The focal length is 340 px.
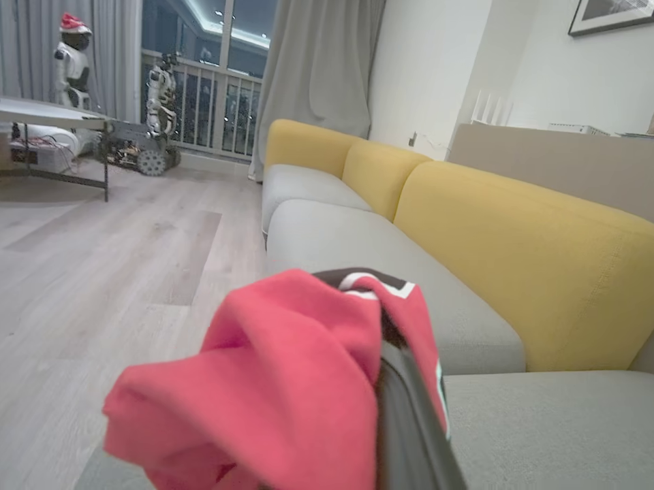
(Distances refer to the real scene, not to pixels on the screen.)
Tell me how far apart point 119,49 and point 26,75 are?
70.4 cm

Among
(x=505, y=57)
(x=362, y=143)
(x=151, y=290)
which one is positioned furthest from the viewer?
(x=362, y=143)

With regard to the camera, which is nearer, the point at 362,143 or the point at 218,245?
the point at 218,245

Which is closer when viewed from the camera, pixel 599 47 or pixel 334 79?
pixel 599 47

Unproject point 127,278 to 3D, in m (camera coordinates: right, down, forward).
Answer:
(-0.746, 0.128, 1.359)

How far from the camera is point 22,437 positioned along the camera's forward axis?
0.719 m

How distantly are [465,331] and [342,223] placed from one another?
69.2cm

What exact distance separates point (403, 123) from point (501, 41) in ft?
2.875

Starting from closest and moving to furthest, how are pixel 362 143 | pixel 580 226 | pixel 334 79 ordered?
pixel 580 226 → pixel 362 143 → pixel 334 79

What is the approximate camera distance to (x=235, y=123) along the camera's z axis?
356.9 cm

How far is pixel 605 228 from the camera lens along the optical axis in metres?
0.703

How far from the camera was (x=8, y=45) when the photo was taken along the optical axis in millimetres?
2540

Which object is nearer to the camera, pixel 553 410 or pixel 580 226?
pixel 553 410

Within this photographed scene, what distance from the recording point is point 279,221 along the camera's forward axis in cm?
140.1

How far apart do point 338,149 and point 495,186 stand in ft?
5.857

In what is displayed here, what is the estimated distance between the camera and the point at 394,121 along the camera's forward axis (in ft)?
8.748

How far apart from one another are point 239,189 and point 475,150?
201.1 centimetres

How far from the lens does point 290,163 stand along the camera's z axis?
272.8 centimetres

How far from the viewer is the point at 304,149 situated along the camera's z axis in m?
2.691

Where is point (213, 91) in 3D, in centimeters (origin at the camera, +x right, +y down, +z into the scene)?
(-109.6, -149.9, 344.6)

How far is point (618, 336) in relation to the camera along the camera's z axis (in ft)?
2.294

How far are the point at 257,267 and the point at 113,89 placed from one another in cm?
252.5

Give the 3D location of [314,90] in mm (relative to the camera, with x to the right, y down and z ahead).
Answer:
(-111, -1452, 3240)
